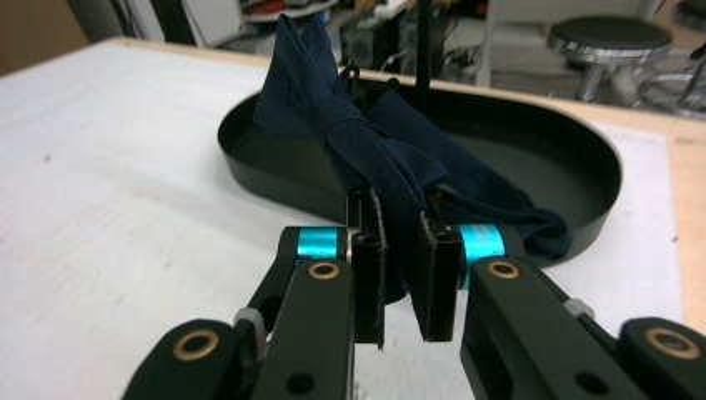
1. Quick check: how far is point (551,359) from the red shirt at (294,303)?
I can't answer that: there isn't a red shirt in the photo.
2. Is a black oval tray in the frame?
Yep
